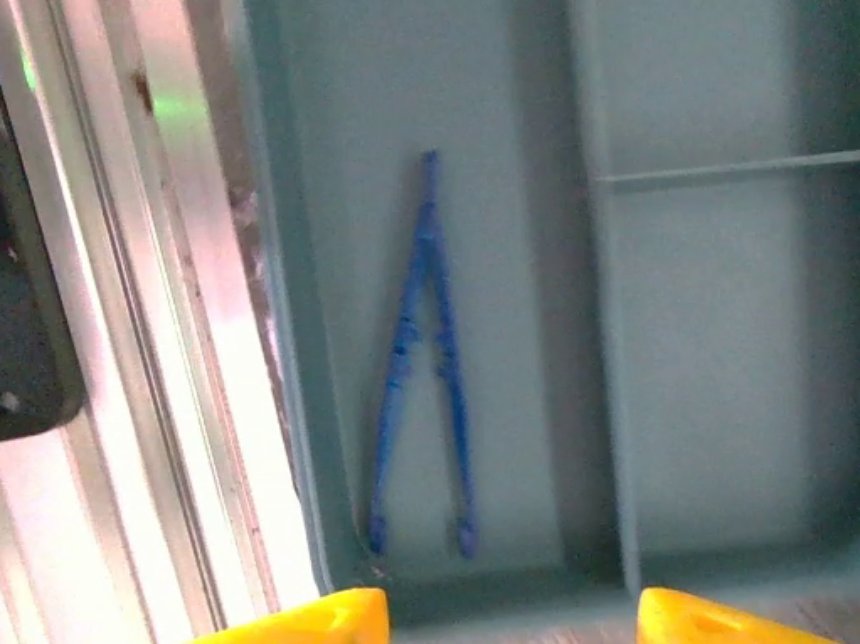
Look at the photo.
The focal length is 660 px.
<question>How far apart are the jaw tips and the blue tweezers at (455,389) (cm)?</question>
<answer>9.4cm.</answer>
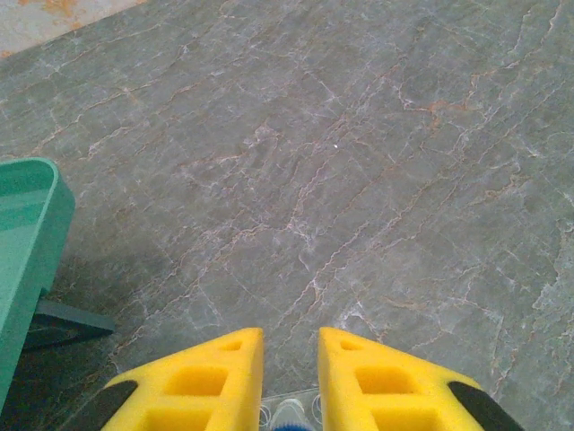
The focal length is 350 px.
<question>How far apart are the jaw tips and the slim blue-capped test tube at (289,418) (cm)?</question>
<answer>11.8cm.</answer>
